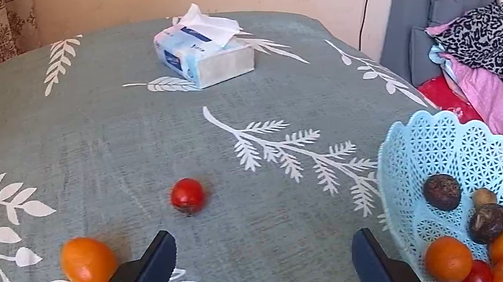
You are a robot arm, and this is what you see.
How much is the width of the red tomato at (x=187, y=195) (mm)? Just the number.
28

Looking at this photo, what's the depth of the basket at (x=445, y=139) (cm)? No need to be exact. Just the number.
25

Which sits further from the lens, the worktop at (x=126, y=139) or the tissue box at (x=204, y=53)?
tissue box

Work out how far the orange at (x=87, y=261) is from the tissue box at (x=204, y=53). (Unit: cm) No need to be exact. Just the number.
26

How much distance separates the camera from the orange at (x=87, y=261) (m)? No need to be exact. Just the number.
0.15

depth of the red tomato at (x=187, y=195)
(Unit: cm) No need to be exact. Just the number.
21

